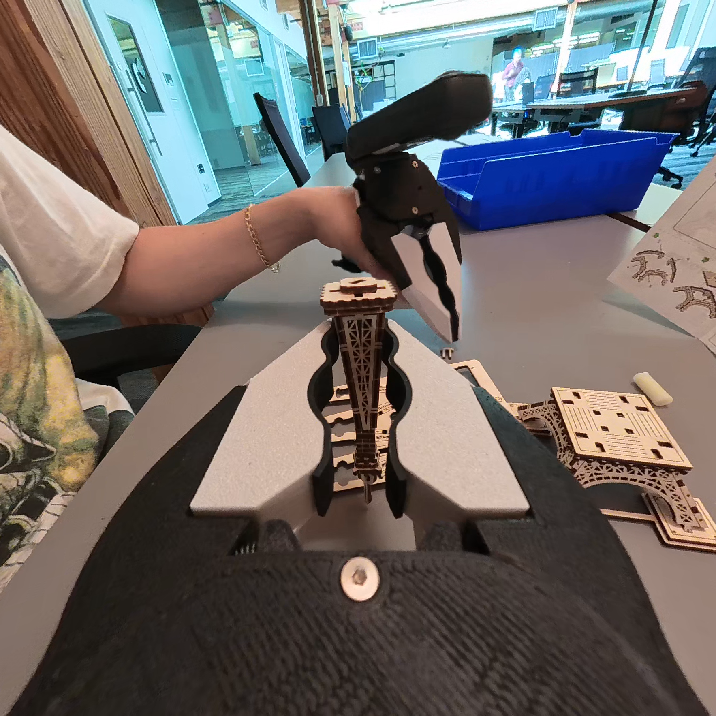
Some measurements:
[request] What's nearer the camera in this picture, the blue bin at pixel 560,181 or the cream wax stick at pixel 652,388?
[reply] The cream wax stick.
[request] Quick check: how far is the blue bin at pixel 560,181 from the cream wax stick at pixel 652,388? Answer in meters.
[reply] 0.402m.
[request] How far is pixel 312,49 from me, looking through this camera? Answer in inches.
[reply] 156.4in.
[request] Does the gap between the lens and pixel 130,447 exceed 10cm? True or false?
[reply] True.
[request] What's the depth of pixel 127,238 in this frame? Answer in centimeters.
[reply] 33.1cm.
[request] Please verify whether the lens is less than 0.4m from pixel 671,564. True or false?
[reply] True.
